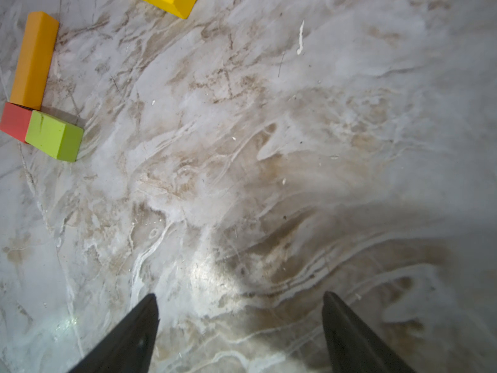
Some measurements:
**What forward distance along the approach axis separates the fingertips from the yellow block seen at 41,24 (millimetres)?**
190 mm.

**Give the horizontal offset in the image from the fingertips to the red block seen at 16,114. Report lengths in millimetres.**
230 mm to the left.

**With depth held fixed, what translation aligns the gripper with the yellow block seen at 41,24 (millimetres)?**
202 mm to the left and 129 mm up.

**Suppose you drive the end effector forward by 68 mm. Would you still come up short of the red block seen at 16,114? True or false?**
True.

